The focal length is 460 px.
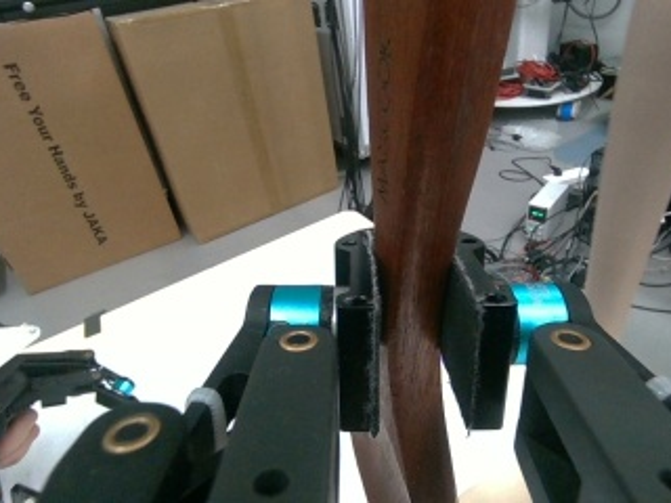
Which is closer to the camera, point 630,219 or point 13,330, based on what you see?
point 630,219

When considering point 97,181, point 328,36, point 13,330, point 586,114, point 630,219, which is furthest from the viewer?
point 586,114

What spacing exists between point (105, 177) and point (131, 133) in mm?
198

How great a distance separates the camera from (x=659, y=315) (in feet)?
4.321

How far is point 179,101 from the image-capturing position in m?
1.754

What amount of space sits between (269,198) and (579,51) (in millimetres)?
2258

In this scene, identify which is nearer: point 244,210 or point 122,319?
point 122,319

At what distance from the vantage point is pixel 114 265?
1.977 meters

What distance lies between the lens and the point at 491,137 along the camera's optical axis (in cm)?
254.3

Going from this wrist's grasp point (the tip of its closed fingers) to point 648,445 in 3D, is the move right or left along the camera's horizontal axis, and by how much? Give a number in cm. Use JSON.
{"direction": "right", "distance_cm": 1.9}

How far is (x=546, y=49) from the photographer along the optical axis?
2.823 metres

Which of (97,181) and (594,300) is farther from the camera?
(97,181)

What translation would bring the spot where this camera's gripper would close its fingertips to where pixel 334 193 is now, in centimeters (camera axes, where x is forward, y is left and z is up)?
(217.2, 1.8, 29.5)

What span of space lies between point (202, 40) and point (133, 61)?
257mm

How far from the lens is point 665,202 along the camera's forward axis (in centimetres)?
12.3

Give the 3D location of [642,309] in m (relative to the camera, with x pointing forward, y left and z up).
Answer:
(1.348, -0.946, -0.178)

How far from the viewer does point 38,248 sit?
180.0 cm

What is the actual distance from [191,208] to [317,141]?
64.1 centimetres

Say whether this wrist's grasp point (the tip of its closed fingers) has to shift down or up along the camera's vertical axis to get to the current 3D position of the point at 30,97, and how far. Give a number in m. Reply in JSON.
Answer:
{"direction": "up", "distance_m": 0.529}

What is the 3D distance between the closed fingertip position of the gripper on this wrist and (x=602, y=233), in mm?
69

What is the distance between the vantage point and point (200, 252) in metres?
1.980

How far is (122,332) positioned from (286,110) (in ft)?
5.063

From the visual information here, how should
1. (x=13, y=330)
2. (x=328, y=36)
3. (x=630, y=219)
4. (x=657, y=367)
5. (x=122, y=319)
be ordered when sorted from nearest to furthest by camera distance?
(x=630, y=219), (x=13, y=330), (x=122, y=319), (x=657, y=367), (x=328, y=36)

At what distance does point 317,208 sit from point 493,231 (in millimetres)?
826

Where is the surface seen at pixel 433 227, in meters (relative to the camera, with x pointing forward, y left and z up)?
(0.083, -0.018, 0.004)

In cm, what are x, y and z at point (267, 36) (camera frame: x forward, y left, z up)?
(181.4, 26.8, 85.3)

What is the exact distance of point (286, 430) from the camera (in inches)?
2.03
